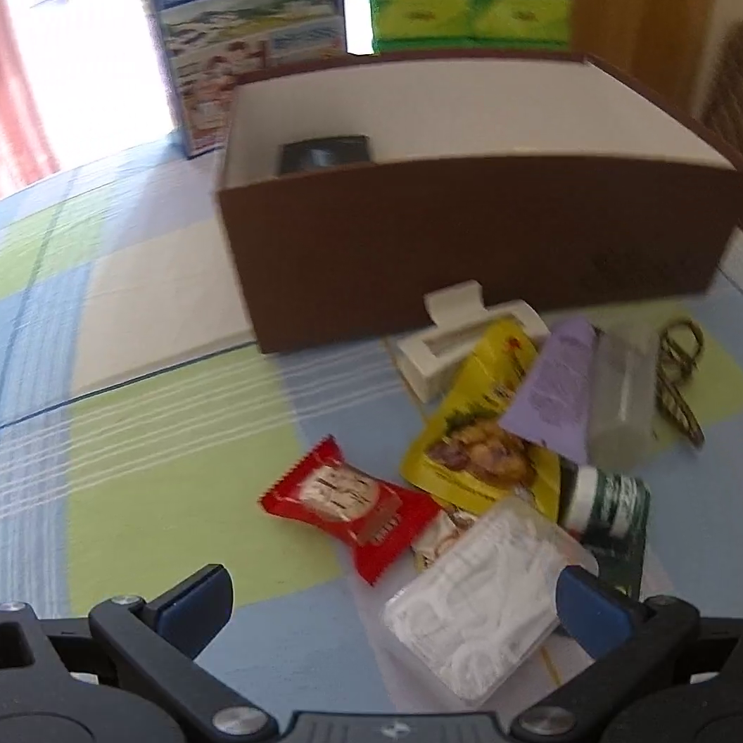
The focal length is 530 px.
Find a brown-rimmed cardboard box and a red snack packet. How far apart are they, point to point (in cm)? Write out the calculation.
Brown-rimmed cardboard box: at (540, 176), depth ~ 25.1 cm
Red snack packet: at (376, 516), depth ~ 23.5 cm
Difference across the image ~ 19.8 cm
Depth difference = 25.1 - 23.5 = 1.6 cm
Straight-line distance = sqrt(difference across the image**2 + depth difference**2) = sqrt(19.8**2 + 1.6**2) = 19.9 cm
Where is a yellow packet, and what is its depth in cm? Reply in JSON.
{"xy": [469, 462], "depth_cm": 26.1}
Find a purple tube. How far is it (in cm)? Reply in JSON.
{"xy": [547, 411], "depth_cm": 25.3}
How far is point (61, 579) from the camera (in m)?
0.244
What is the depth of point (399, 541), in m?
0.238
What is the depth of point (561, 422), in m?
0.251
